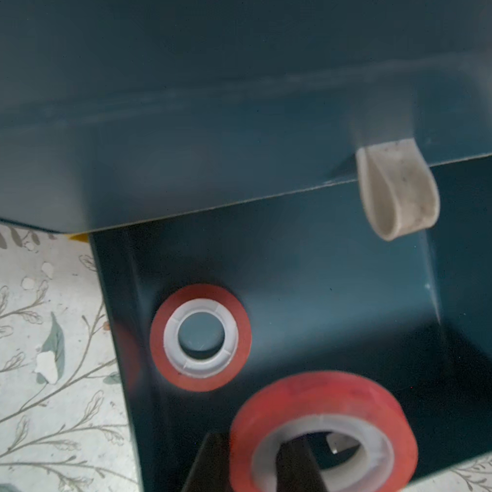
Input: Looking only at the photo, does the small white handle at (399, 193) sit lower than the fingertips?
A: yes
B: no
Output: B
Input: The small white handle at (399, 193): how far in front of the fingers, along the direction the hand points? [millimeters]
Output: 11 millimetres
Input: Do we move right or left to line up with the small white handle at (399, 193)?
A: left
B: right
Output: B
